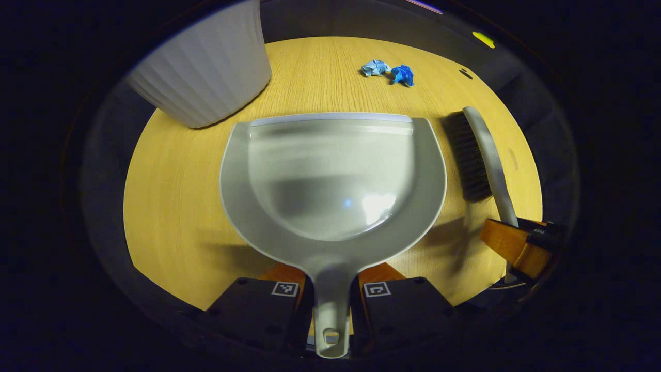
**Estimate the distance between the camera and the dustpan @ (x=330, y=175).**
Estimated at 0.145m.

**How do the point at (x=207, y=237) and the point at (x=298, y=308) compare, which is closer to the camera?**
Pretty sure it's the point at (x=298, y=308).

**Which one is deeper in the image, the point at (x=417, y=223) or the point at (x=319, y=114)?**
The point at (x=319, y=114) is the more distant one.

